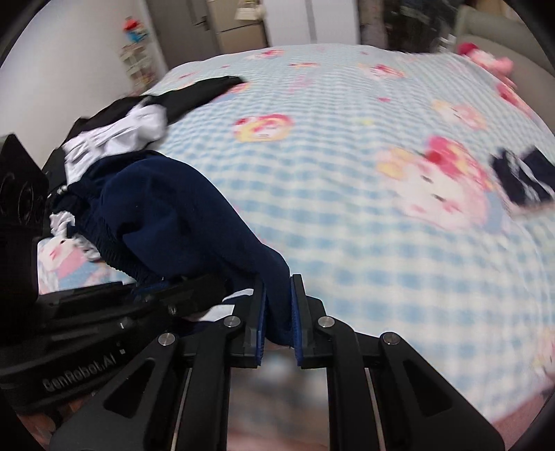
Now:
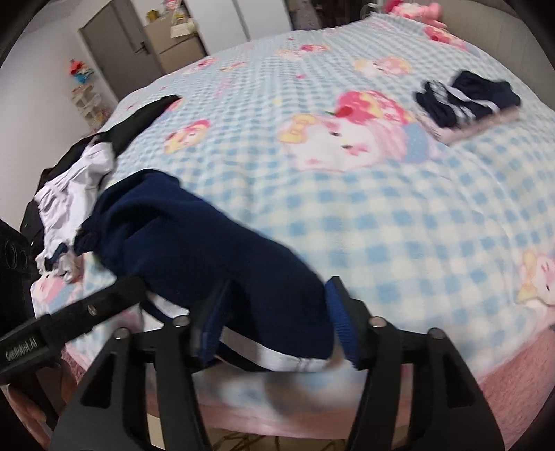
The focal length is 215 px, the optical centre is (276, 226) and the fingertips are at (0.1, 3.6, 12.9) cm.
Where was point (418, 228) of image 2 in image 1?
[493, 297]
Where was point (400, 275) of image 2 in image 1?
[477, 337]
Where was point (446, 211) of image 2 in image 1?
[511, 287]
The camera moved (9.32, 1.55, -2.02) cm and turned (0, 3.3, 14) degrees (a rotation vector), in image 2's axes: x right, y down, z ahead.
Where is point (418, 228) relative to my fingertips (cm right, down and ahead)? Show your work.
Same point in image 1: (493, 297)
Lens distortion: too large to triangulate
Depth by eye ~ 14.5 cm
Right of the camera ~ 11.4 cm
Down from the camera ~ 0.1 cm
From the fingertips = (right, down, depth) - fingertips = (11.4, 0.1, 14.5) - (0.1, 3.6, 12.9) = (11.3, -3.5, 1.6) cm
Between the fingers? no
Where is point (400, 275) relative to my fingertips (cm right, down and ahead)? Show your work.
Same point in image 1: (477, 337)
Lens distortion: too large to triangulate
Depth by eye ~ 13.1 cm
Right of the camera ~ 8.8 cm
Down from the camera ~ 3.5 cm
From the fingertips = (right, down, depth) - fingertips = (8.8, 3.5, 13.1) - (0.1, 3.6, 12.9) = (8.7, -0.1, 0.2) cm
Between the fingers? no
